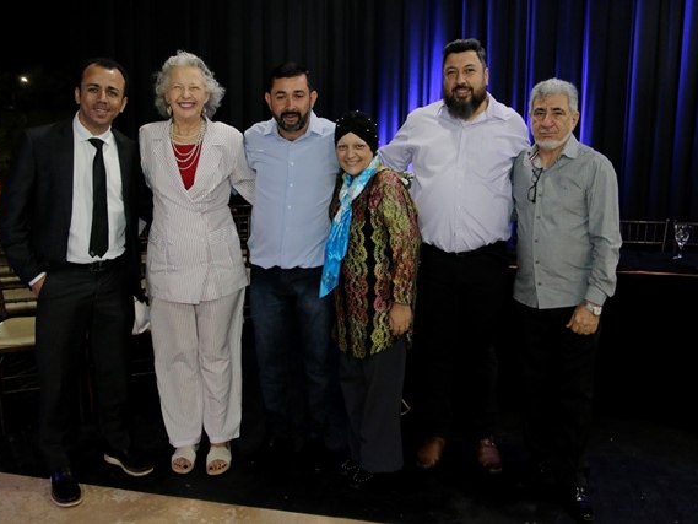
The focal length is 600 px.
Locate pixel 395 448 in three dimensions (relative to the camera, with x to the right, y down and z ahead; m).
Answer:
(0.18, 0.72, 2.33)

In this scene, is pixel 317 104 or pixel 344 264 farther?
pixel 317 104

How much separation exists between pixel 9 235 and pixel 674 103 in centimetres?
624

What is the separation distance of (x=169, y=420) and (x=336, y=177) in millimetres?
1238

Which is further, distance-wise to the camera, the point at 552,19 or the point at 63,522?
the point at 552,19

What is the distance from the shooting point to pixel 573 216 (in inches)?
85.3

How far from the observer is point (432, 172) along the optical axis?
2.42m

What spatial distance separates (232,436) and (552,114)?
1831 millimetres

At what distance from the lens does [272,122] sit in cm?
241

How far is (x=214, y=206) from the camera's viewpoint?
2383 mm

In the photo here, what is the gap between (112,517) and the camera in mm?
2197

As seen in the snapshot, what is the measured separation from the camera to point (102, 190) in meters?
2.25

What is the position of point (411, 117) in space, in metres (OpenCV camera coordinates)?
(0.27, -0.62, 2.59)

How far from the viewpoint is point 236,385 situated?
2612 millimetres

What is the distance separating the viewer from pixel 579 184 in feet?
7.00

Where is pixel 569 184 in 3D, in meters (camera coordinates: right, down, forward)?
(0.79, -0.28, 2.15)

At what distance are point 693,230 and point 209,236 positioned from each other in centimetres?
538

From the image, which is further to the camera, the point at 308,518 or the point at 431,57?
the point at 431,57

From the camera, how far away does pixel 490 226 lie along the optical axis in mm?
2381

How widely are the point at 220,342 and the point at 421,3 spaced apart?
5567mm

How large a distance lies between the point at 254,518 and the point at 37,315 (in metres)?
1.10
